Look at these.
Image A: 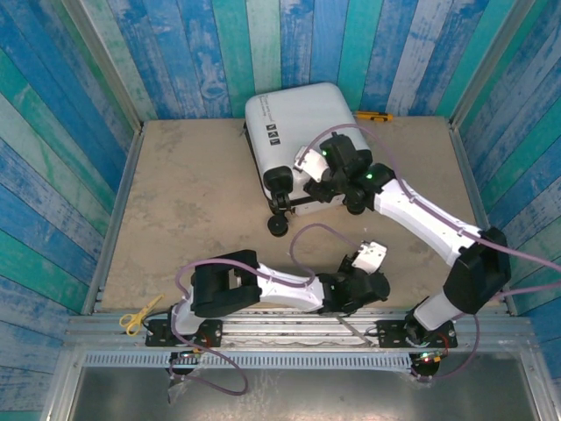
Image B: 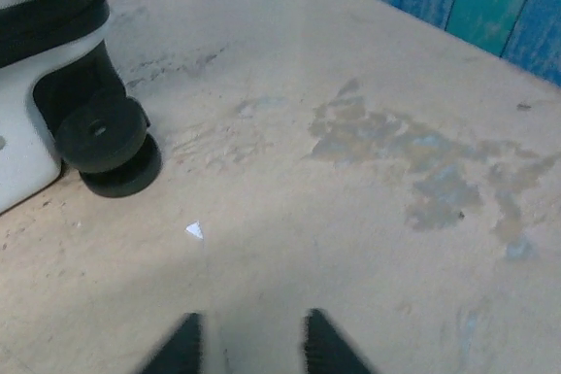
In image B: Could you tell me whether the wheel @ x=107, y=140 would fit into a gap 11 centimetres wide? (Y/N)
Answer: Y.
